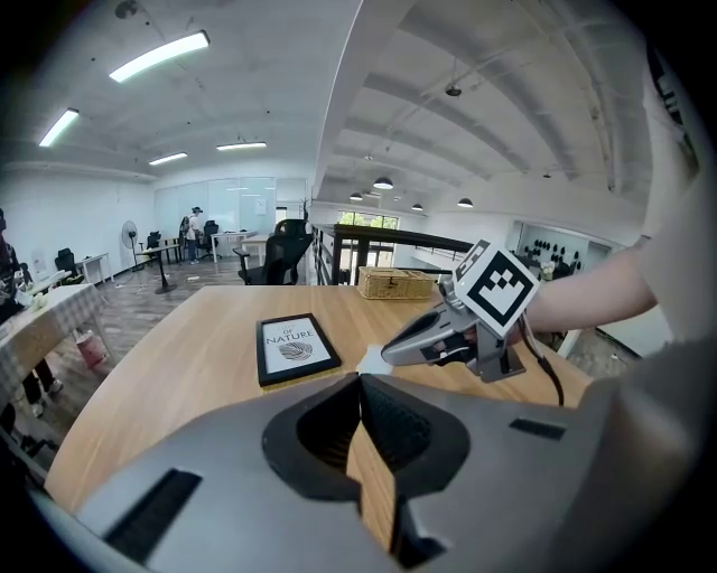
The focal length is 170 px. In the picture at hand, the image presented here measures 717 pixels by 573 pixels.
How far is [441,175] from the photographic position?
5355 millimetres

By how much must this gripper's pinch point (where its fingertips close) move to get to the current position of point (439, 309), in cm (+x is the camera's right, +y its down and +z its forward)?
(10.6, -2.5, 10.9)

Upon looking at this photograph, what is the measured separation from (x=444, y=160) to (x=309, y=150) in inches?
166.69

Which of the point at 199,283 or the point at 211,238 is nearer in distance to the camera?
the point at 199,283

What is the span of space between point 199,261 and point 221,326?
5.768 metres

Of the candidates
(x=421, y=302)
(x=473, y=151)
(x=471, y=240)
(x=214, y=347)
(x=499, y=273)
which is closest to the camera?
(x=499, y=273)

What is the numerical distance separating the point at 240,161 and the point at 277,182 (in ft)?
4.388

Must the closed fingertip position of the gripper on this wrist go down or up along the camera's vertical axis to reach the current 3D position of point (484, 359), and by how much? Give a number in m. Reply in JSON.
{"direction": "down", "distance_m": 0.022}

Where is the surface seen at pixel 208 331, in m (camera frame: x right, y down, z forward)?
(-0.393, 0.115, 0.356)

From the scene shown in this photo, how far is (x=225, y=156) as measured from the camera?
342.6 cm

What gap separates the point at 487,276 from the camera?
0.134 metres

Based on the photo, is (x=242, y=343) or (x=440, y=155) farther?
(x=440, y=155)

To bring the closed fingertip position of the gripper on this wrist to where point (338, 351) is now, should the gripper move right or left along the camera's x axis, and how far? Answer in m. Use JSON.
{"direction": "left", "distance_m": 0.049}

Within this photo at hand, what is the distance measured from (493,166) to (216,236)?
8708mm

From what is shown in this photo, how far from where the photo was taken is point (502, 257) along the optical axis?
5.06 inches

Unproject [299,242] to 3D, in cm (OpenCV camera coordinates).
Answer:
(-53.7, -43.4, 150.1)

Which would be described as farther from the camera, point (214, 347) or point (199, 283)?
point (199, 283)

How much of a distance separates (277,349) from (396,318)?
366mm

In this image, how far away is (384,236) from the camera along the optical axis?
38.79 inches

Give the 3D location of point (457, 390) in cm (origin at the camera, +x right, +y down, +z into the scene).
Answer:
(19.9, 20.2, 27.7)

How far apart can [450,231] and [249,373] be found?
8.053m

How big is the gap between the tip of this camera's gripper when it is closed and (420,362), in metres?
0.113

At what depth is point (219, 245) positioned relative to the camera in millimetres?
4453

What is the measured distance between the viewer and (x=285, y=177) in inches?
177.57

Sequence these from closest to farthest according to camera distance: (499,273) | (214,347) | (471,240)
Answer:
(499,273) → (214,347) → (471,240)

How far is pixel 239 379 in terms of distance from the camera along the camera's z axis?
0.253 meters

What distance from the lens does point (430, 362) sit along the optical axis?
0.605ft
